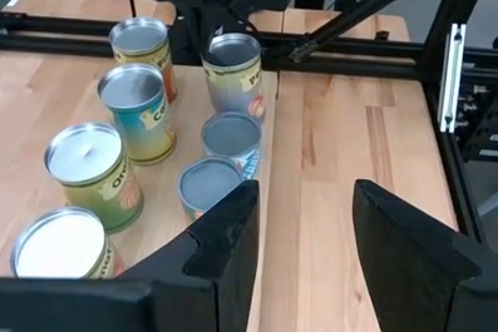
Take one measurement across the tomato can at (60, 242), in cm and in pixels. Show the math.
Real size ≈ 6.9 cm
Edge pixels: (15, 242), (111, 242)
Size in the image = 111 - 15 = 96 px
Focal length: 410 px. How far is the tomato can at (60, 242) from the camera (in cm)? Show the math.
Distance = focal length · real size / size in the image = 410 · 6.9 / 96 = 29.5 cm
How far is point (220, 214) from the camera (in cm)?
8.2
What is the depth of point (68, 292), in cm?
3.5
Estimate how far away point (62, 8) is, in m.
0.745
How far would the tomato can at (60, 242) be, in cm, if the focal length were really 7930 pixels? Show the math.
Distance = focal length · real size / size in the image = 7930 · 6.9 / 96 = 570.0 cm
